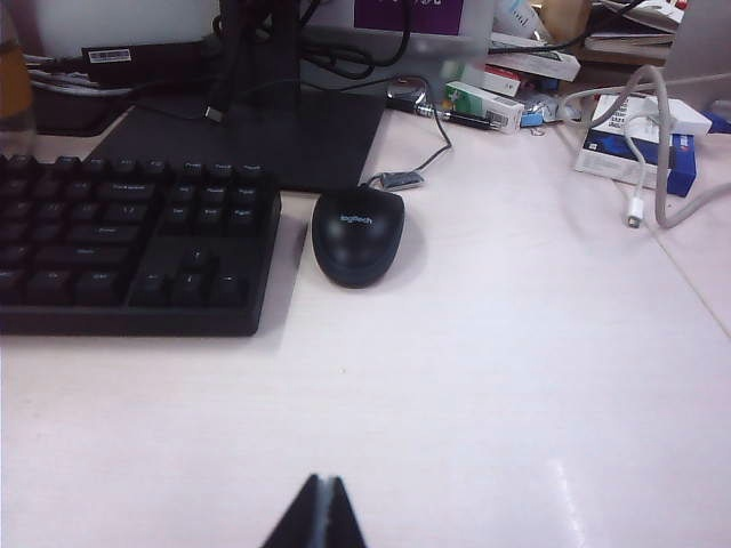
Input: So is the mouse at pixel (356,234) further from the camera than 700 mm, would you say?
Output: no
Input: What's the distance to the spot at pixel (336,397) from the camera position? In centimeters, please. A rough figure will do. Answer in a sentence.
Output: The spot at pixel (336,397) is at a depth of 26 cm.
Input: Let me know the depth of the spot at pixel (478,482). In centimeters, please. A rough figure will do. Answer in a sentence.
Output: The spot at pixel (478,482) has a depth from the camera of 23 cm.
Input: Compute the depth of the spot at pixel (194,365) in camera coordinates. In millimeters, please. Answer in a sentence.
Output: The spot at pixel (194,365) appears at a camera distance of 270 mm.
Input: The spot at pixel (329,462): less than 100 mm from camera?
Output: no
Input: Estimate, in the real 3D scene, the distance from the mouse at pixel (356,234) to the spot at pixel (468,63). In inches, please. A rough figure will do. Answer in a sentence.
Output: As the crow flies, the mouse at pixel (356,234) to the spot at pixel (468,63) is 13 in.
